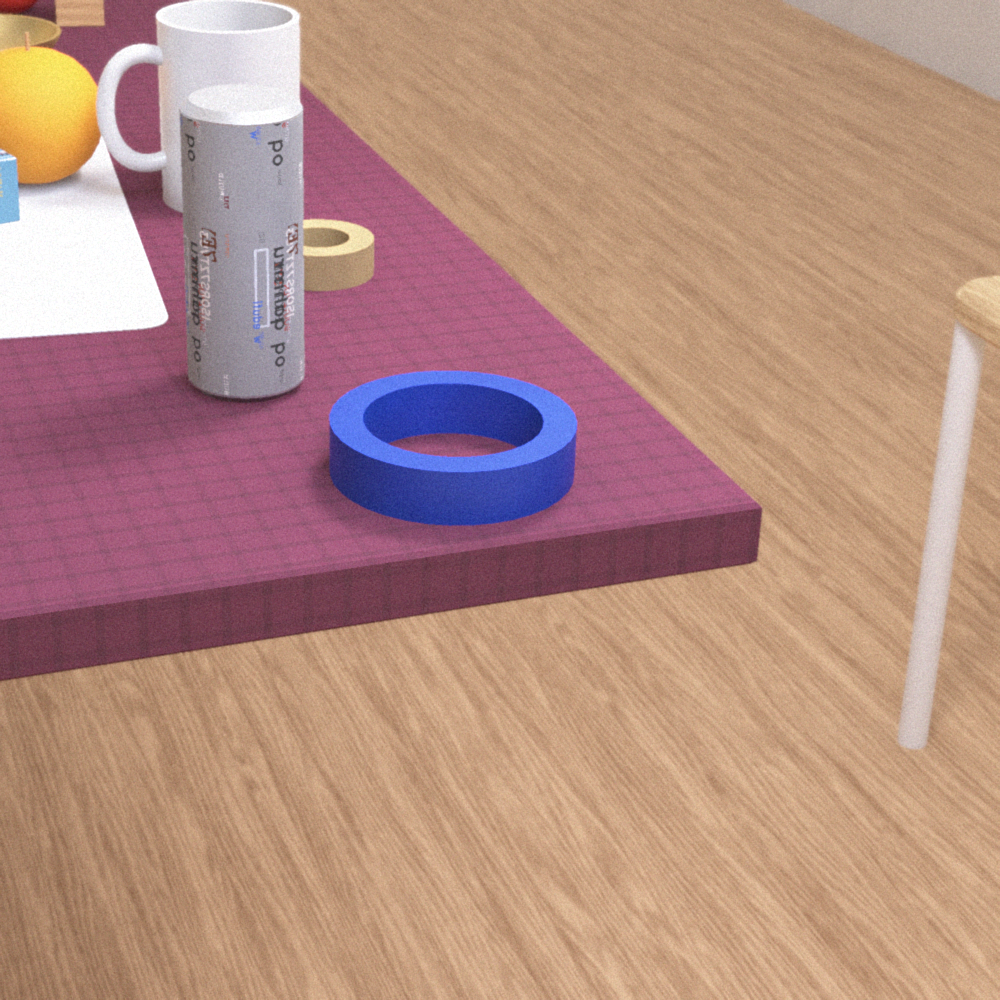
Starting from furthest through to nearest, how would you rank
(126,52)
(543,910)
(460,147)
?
(460,147), (543,910), (126,52)

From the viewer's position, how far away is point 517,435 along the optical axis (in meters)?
0.917

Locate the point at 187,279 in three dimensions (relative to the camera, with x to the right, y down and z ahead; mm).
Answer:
(-139, -98, 938)

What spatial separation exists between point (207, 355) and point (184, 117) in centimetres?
10.7

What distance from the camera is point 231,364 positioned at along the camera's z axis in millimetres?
939

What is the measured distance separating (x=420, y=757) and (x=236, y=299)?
1.091 m

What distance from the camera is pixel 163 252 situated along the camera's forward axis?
3.696ft

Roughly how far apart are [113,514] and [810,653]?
1.407m

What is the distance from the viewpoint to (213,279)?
36.37 inches

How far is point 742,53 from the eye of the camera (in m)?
4.385

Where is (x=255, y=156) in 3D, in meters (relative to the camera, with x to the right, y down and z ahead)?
(-0.104, -0.146, 0.898)

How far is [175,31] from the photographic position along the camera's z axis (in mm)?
1142

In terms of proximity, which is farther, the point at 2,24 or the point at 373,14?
the point at 373,14

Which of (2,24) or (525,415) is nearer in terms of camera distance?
(525,415)

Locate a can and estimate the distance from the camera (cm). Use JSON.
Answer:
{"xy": [243, 241], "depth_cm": 91.4}

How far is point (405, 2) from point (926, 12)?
1152mm

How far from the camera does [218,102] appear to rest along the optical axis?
90.5 cm

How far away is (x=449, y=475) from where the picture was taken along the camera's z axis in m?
0.839
